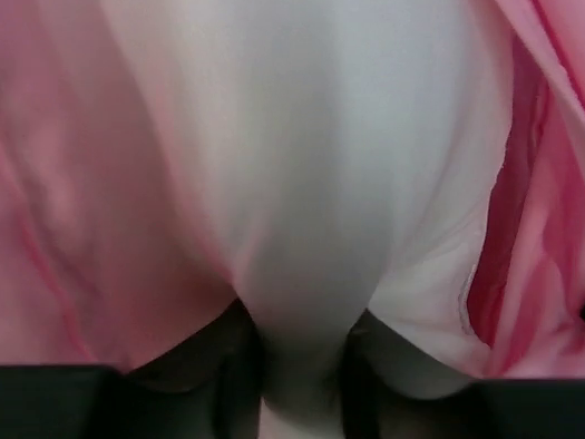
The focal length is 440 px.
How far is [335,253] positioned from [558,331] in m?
0.10

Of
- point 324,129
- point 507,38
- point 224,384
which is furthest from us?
point 507,38

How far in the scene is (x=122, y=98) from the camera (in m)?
0.13

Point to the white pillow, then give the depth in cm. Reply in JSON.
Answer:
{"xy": [301, 136], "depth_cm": 10.7}

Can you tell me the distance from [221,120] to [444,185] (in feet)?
0.24

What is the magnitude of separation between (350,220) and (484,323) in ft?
0.31

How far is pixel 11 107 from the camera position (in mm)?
137

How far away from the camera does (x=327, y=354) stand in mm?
117

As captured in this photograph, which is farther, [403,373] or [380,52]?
[380,52]

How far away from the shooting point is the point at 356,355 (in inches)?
3.40

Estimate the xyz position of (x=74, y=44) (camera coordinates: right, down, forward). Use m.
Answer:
(-0.064, -0.051, 0.129)

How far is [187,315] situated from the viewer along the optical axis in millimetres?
146

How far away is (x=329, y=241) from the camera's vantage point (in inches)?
4.34

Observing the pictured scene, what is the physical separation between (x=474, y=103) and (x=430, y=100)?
22 millimetres

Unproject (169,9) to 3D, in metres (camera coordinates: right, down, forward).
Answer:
(-0.030, -0.052, 0.109)

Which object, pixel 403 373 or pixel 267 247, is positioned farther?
pixel 267 247

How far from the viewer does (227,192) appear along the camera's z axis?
0.11 m

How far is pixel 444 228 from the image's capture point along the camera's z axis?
0.477 feet
